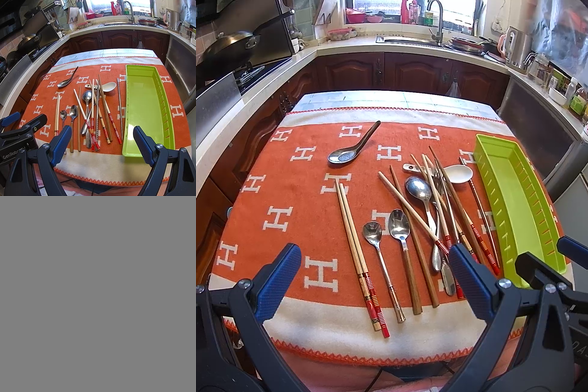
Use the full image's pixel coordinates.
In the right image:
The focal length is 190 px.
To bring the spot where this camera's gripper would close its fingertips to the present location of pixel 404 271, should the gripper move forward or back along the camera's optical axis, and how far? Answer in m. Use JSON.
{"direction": "forward", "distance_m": 0.096}

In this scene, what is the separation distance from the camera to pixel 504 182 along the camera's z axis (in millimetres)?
331

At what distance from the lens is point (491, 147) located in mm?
358

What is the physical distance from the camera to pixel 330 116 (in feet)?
1.38

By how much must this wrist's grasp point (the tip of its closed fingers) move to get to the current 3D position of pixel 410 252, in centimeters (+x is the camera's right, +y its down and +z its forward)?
(3.8, 4.6, 11.3)

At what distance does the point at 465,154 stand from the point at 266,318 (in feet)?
1.34

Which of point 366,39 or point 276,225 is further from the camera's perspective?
point 366,39

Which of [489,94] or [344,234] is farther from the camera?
[489,94]

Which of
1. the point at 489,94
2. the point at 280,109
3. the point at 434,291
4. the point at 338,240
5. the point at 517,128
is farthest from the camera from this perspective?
the point at 489,94

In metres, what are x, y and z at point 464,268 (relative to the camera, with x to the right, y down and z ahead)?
(0.041, 0.040, 0.093)

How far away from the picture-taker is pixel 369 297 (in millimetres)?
200

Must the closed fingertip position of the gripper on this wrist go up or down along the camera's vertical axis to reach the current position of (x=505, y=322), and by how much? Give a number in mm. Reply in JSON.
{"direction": "down", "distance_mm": 18}

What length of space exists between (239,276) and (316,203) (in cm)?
17.7

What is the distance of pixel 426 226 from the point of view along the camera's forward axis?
0.25 metres

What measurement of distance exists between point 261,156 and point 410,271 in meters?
0.37

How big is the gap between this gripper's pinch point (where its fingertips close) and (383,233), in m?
0.13

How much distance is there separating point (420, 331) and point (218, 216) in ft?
1.42

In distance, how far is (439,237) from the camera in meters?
0.25

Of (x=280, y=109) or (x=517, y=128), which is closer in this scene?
(x=280, y=109)

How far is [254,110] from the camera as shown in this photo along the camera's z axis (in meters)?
0.34

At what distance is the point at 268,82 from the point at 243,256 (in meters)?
0.49

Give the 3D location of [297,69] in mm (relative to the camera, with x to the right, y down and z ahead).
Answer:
(-355, -493, 527)

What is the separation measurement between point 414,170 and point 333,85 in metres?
0.84

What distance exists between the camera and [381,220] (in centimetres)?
26.9

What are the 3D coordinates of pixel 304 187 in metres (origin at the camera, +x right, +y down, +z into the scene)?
(-0.148, -0.014, 0.292)

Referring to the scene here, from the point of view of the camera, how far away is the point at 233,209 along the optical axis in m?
0.25

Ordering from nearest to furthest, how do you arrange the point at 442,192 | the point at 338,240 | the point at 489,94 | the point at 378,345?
1. the point at 378,345
2. the point at 338,240
3. the point at 442,192
4. the point at 489,94
